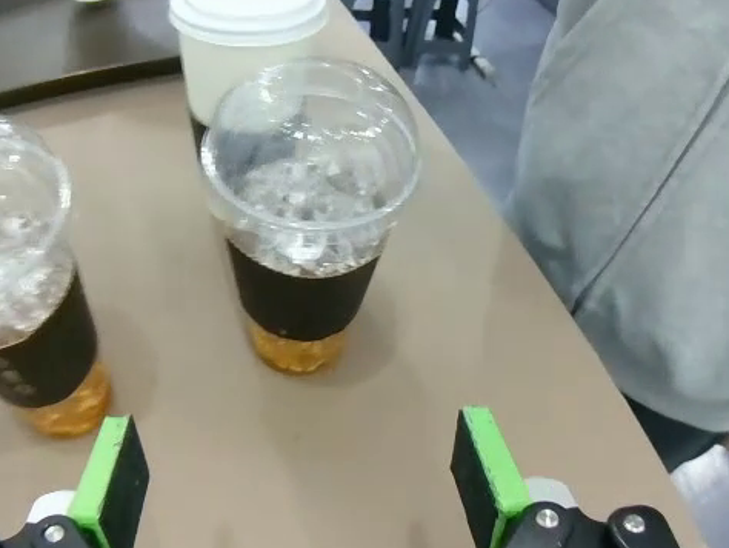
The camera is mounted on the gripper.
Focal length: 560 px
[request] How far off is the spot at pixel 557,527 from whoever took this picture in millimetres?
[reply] 83
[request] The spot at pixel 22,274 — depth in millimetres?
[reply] 165
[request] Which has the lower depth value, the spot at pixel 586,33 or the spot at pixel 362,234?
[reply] spot at pixel 362,234
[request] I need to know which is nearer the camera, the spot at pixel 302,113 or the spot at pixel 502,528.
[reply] spot at pixel 502,528
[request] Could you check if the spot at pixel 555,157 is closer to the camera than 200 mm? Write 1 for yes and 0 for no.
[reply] 0
